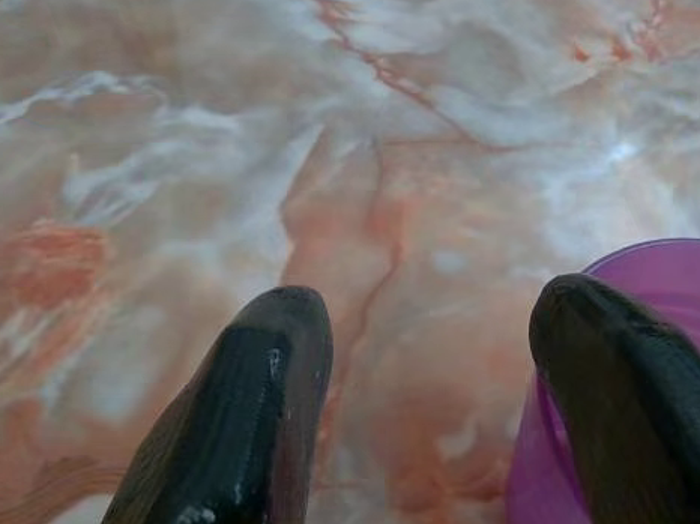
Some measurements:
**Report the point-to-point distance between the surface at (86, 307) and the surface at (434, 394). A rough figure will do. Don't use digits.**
Twelve centimetres

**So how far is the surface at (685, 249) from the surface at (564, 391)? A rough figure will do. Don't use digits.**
Six centimetres

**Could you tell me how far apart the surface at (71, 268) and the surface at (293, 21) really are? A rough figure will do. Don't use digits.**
Seventeen centimetres

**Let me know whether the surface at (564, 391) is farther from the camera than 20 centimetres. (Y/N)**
N

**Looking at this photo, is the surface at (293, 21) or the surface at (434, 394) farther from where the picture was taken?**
The surface at (293, 21)

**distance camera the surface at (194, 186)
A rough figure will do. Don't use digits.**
Twenty-four centimetres

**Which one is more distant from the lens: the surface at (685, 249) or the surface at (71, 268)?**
The surface at (71, 268)

